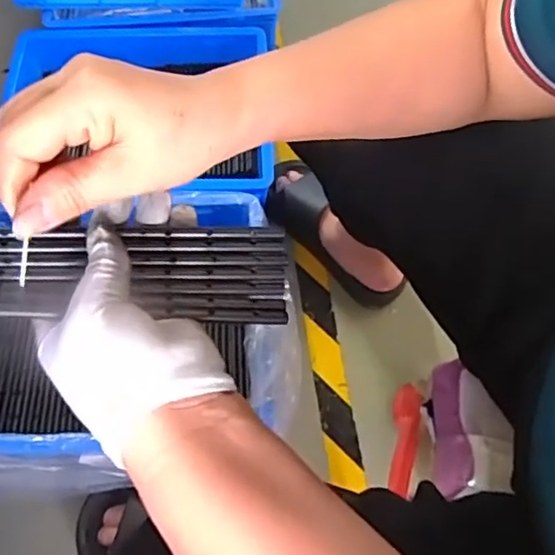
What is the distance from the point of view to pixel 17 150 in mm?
239

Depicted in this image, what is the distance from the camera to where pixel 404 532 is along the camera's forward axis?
0.388 m

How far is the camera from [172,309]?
1.053ft

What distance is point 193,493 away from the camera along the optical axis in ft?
0.841

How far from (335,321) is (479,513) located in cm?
41.1

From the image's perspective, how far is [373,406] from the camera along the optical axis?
80.7 cm

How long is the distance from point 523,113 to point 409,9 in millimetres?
102

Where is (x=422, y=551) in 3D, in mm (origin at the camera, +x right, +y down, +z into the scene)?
(81, 152, 382)

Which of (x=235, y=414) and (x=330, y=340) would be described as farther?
(x=330, y=340)

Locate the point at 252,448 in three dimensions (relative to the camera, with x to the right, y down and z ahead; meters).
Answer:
(-0.013, 0.072, 0.276)

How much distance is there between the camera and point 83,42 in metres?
0.892

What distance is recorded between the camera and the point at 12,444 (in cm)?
65.9

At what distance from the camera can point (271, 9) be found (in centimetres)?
90.0

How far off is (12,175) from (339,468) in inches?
24.43

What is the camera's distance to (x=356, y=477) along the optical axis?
0.770 m

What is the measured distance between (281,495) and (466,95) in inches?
9.96

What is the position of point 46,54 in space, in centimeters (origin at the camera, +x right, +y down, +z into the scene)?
(-39.1, -37.5, 89.7)

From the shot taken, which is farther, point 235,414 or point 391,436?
point 391,436

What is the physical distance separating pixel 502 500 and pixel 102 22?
2.783 feet

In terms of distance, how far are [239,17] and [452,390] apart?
0.657 meters
